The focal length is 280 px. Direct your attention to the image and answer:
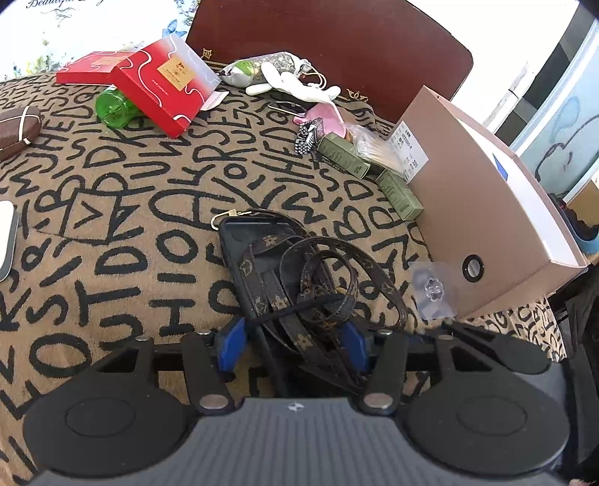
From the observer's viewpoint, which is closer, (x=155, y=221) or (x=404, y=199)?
(x=155, y=221)

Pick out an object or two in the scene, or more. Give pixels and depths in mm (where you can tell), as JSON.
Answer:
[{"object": "green bottle", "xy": [112, 106], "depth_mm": 197}, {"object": "brown case", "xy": [17, 129]}, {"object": "open cardboard box", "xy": [479, 209], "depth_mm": 217}, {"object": "brown monogram strap", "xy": [318, 272], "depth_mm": 164}, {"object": "black phone case", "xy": [254, 246], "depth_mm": 166}, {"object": "clear packet", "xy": [434, 290]}]

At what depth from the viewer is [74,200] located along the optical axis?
15.6cm

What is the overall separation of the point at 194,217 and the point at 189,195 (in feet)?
0.07

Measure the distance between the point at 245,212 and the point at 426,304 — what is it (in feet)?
0.56

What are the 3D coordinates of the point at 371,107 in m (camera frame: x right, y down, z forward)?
(0.144, -0.273, 0.457)

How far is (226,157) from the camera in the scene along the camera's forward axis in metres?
0.25

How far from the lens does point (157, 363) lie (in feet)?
0.27

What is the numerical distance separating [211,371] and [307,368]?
6.5cm

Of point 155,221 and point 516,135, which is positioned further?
point 516,135

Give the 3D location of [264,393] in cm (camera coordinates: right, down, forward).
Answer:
(-1.6, 7.4, 13.3)

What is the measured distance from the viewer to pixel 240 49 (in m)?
0.34

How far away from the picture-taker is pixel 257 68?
298mm

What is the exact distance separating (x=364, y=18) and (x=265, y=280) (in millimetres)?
435

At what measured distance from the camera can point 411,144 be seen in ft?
1.00

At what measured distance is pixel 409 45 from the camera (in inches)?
13.77

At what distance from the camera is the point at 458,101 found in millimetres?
499

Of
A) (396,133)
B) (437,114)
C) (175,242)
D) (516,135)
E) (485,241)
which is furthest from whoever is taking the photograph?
(516,135)
